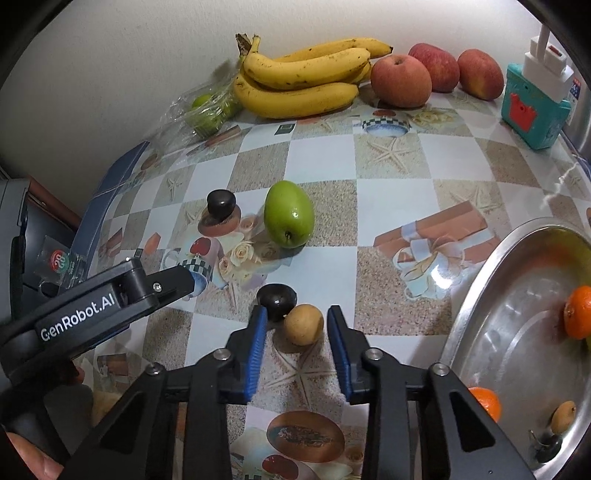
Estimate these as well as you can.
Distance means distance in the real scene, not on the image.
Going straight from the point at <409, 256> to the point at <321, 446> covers 14.3 centimetres.
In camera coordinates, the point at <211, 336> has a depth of 16.6 centimetres.
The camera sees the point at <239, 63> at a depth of 28.8 centimetres.
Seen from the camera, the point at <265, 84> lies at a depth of 22.5 centimetres.
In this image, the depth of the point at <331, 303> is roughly 14.8 centimetres.
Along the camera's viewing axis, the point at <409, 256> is 14.2 centimetres out.
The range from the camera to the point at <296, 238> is 15.3 centimetres.
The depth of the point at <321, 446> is 10.8 centimetres.
